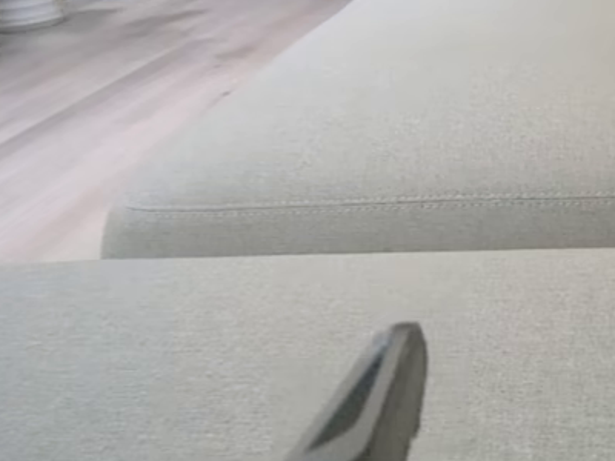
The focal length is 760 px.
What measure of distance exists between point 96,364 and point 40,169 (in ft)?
5.282

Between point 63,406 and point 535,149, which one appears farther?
point 535,149

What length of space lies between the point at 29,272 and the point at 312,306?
8.18 inches

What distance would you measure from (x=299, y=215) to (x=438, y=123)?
0.149 metres

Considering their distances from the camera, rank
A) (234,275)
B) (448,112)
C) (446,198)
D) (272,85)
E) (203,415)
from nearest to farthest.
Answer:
(203,415) → (234,275) → (446,198) → (448,112) → (272,85)

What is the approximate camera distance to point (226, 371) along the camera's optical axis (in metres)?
0.363

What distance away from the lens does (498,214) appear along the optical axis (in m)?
0.587

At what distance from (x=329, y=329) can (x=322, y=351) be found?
21 millimetres

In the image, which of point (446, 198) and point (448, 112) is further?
point (448, 112)

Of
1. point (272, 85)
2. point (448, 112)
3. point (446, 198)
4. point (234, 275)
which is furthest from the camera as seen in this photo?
point (272, 85)

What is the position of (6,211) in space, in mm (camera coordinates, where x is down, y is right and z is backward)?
(-31, -551, -1720)

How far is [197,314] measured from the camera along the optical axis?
0.423m

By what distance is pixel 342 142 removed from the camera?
0.691 meters

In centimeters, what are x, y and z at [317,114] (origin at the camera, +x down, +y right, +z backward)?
(-10.6, 1.1, -74.2)

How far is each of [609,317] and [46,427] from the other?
24.2 centimetres

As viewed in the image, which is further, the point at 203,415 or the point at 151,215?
the point at 151,215

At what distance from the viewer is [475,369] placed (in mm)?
316

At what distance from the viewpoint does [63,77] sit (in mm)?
2722

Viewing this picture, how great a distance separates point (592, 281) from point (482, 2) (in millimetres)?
801

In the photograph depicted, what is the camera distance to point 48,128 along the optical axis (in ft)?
7.280

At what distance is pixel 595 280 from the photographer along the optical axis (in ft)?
1.230

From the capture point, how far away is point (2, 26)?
3521 mm

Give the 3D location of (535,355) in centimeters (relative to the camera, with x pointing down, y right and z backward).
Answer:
(5.4, 9.5, -31.5)
